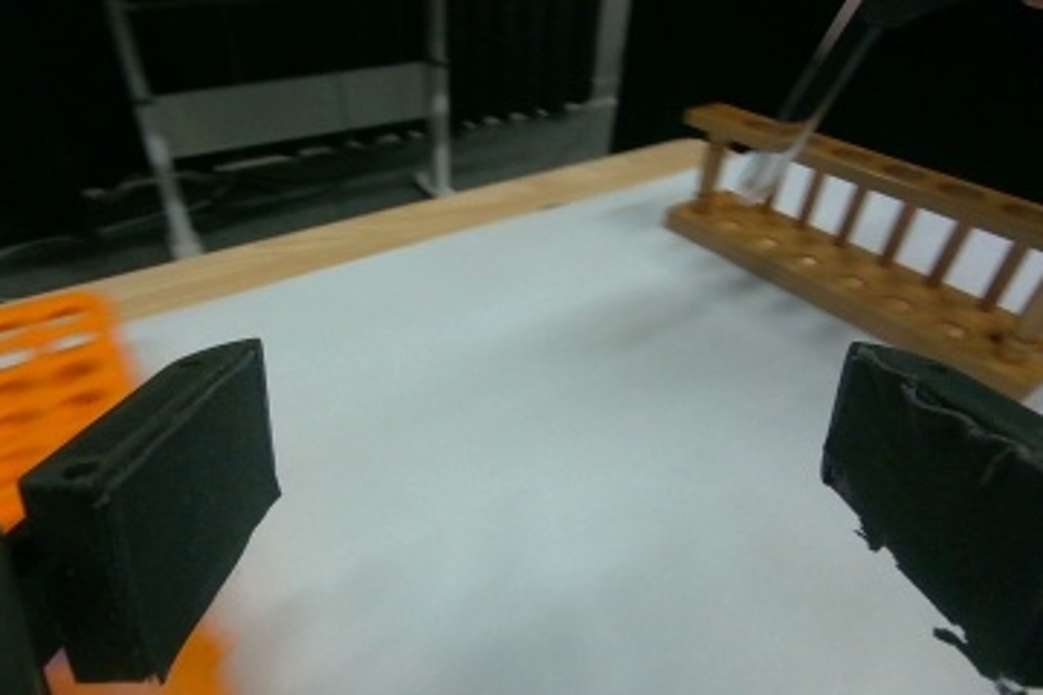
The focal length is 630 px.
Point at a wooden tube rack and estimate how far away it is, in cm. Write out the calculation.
Position in the image: (948, 325)
Edges: (853, 323), (903, 163)
Size in pixels = √((903 − 853)² + (323 − 163)²) = 168 px
Actual size ≈ 9.2 cm
Depth = focal length × actual size ÷ size in pixels = 630 × 9.2 ÷ 168 = 34.5 cm
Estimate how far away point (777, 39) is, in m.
1.199
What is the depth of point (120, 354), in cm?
26.1
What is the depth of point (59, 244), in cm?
168.7
